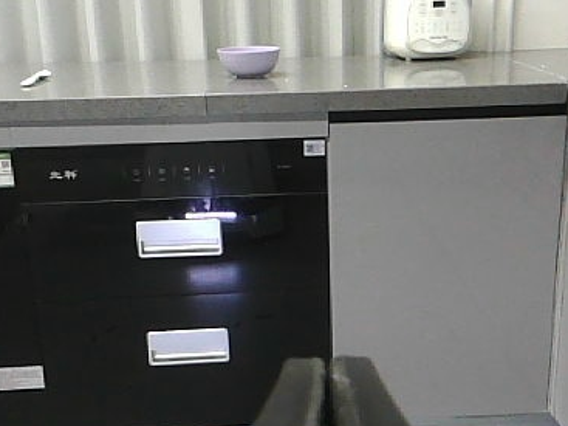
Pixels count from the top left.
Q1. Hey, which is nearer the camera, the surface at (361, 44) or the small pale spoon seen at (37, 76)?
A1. Between the surface at (361, 44) and the small pale spoon seen at (37, 76), the lens is nearest to the small pale spoon seen at (37, 76).

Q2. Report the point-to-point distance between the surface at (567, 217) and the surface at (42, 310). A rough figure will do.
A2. The surface at (567, 217) and the surface at (42, 310) are 107 centimetres apart.

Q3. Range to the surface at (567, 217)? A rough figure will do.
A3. Seen from the camera, the surface at (567, 217) lies at a depth of 150 centimetres.

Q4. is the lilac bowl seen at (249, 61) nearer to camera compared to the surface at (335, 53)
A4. yes

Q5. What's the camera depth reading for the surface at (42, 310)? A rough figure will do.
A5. Seen from the camera, the surface at (42, 310) lies at a depth of 159 centimetres.

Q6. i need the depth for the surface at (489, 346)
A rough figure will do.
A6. Seen from the camera, the surface at (489, 346) lies at a depth of 162 centimetres.

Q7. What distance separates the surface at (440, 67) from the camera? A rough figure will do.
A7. The range from the camera to the surface at (440, 67) is 171 centimetres.

